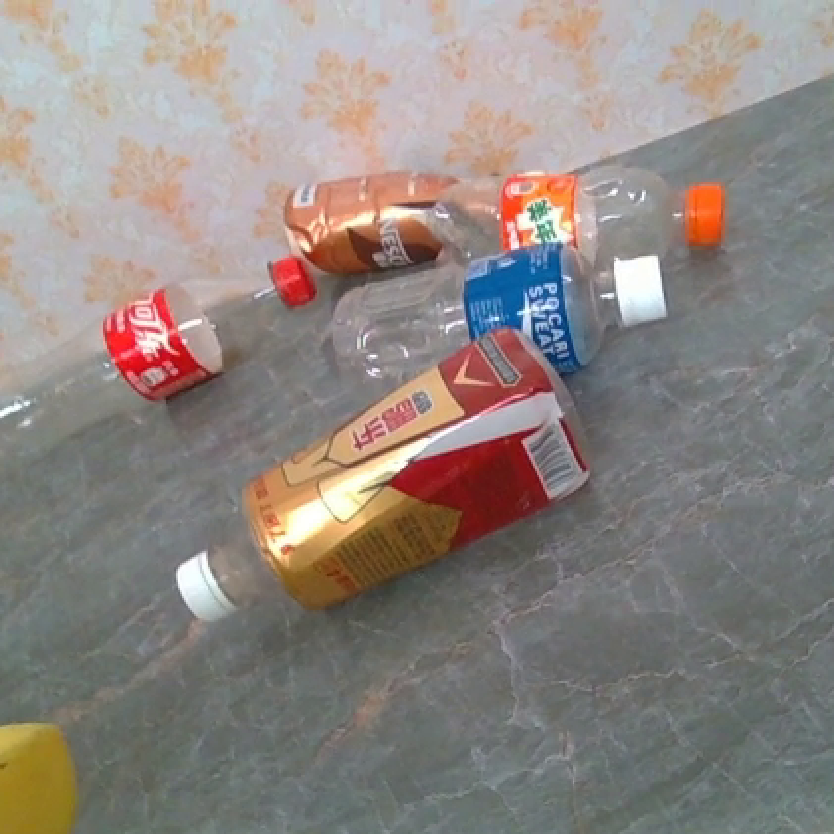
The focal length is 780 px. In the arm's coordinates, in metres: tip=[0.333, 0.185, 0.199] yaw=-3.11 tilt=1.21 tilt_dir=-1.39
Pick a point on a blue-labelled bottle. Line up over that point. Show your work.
Blue-labelled bottle: at (397, 325)
Where the gripper would land: below the picture
Error right in the picture ≈ -0.079 m
Error up in the picture ≈ 0.265 m
Picture right, in the arm's axes = (cos(yaw), sin(yaw)) = (cos(-3.11), sin(-3.11)) = (-1.000, -0.032)
Picture up, in the arm's axes = (-sin(yaw), cos(yaw)) = (0.032, -1.000)
Move = error right × picture right + error up × picture up = -0.079 × (-1.000, -0.032) + 0.265 × (0.032, -1.000) = (0.087, -0.262) m
New position = tip + move = (0.333, 0.185) + (0.087, -0.262) = (0.420, -0.077) m
Length of the move = √(0.087² + (-0.262)²) = 0.276 m
Lined up before moving (within 0.02 m)? 0.276 ≥ 0.02, so no
